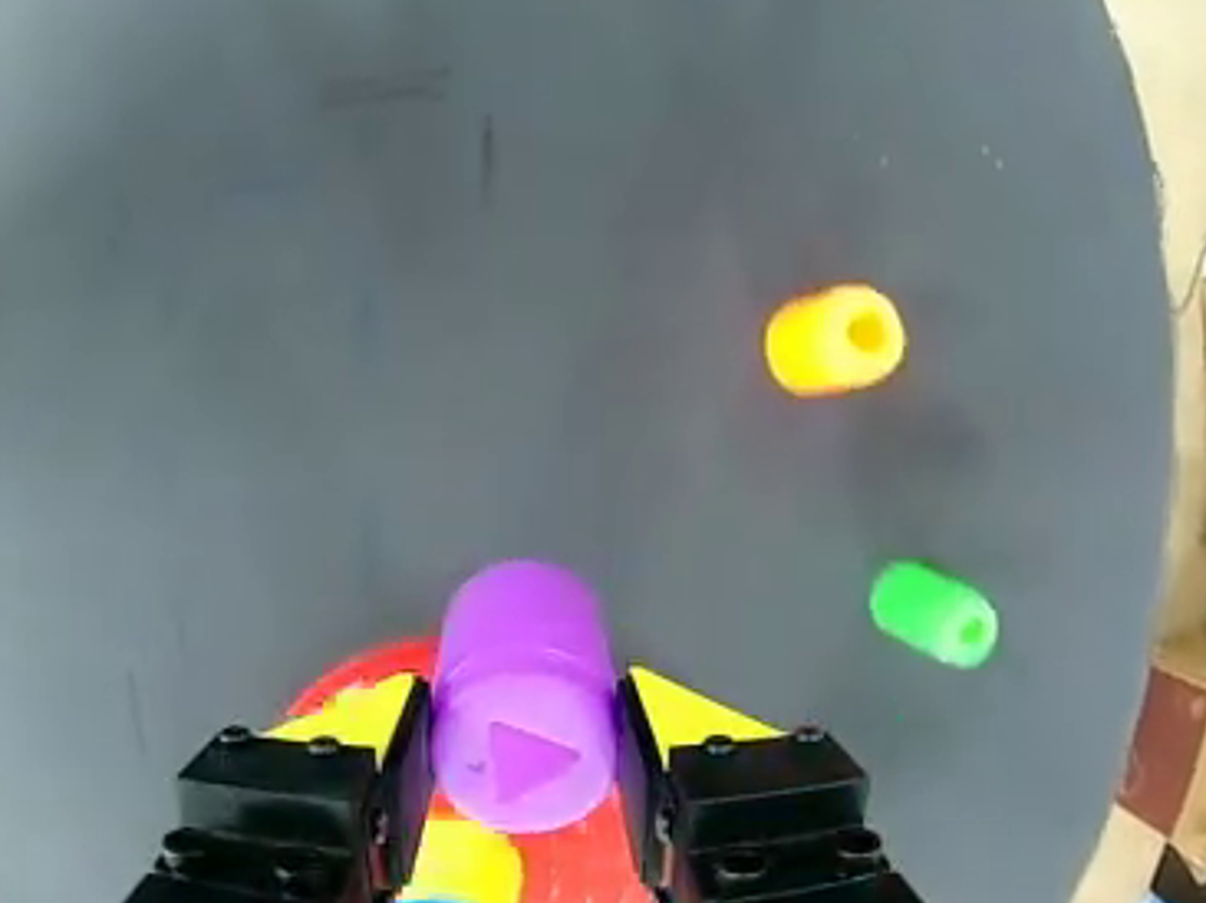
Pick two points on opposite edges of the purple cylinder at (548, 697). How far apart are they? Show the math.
Actual span ≈ 2.7 cm
Endpoints: (436, 697), (611, 697)
Span in the image = 611 - 436 = 175 px
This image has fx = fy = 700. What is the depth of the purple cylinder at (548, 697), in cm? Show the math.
Distance from the camera = focal length * actual span / span in the image = 700 * 2.7 / 175 = 10.8 cm
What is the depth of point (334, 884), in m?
0.064
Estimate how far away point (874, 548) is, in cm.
24.4
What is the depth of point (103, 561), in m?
0.253
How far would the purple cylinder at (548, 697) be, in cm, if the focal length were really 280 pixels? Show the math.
Distance from the camera = focal length * actual span / span in the image = 280 * 2.7 / 175 = 4.3 cm
